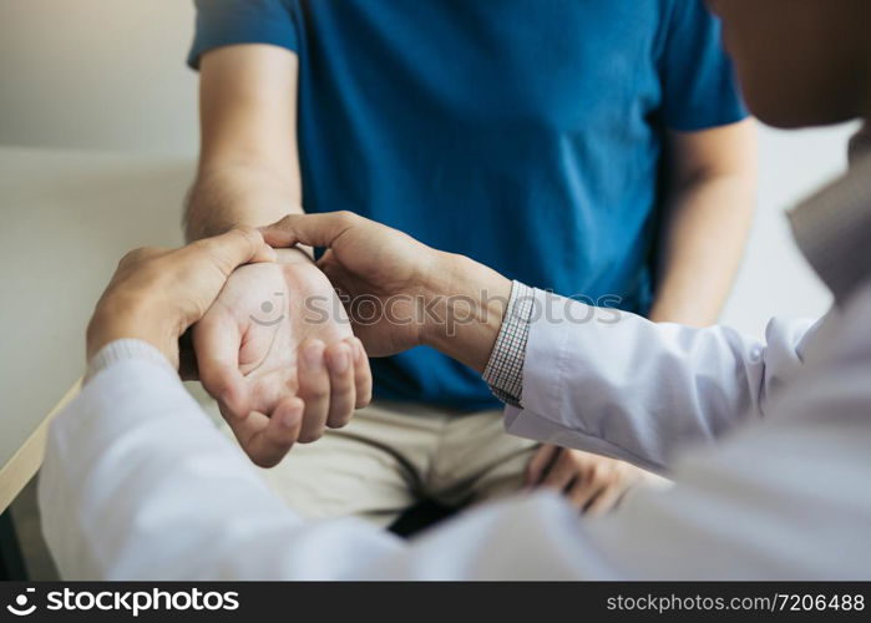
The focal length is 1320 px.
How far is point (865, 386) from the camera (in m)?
0.654
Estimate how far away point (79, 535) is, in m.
0.735
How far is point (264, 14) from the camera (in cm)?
117.0
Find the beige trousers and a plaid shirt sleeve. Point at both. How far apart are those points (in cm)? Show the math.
Beige trousers: at (401, 464), depth ~ 122.4 cm
Plaid shirt sleeve: at (511, 348), depth ~ 101.6 cm
Gap across the image ~ 14.4 cm
Depth gap = 122.4 - 101.6 = 20.8 cm
Distance = sqrt(gap across the image**2 + depth gap**2) = sqrt(14.4**2 + 20.8**2) = 25.3 cm
